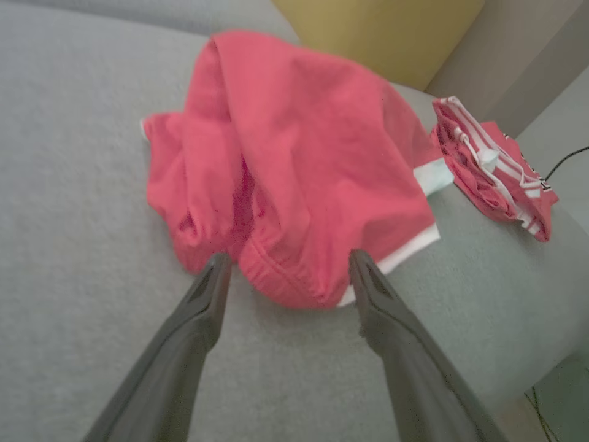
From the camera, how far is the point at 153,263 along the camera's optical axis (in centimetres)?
15.6

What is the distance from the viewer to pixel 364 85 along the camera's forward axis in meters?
0.167

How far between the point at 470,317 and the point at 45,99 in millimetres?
351

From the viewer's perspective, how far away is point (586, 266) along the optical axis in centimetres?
37.5

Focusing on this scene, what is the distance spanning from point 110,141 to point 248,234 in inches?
4.60

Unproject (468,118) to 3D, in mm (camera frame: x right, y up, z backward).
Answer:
(207, 122, -362)

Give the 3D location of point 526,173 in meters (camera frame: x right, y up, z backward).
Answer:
(0.258, 0.053, -0.332)

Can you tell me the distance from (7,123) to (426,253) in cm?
30.7

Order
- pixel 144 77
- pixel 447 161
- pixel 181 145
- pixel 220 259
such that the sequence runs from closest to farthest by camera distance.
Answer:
pixel 220 259 < pixel 181 145 < pixel 144 77 < pixel 447 161

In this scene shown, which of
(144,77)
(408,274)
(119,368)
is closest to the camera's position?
(119,368)

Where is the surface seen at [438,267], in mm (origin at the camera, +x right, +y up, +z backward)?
(120, -39, -249)

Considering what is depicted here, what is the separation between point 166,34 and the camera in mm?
333

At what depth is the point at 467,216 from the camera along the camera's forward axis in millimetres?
316

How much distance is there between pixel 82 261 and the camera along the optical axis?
14.3cm

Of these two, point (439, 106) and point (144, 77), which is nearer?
point (144, 77)

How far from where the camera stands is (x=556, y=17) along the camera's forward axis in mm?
573

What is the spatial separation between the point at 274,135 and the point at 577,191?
0.957 metres

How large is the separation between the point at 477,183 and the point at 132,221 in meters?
0.353

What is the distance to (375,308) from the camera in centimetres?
8.0

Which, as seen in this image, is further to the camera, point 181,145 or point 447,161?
point 447,161

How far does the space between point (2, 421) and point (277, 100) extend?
0.178 meters

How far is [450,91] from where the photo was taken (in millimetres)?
755

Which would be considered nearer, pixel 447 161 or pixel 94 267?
pixel 94 267
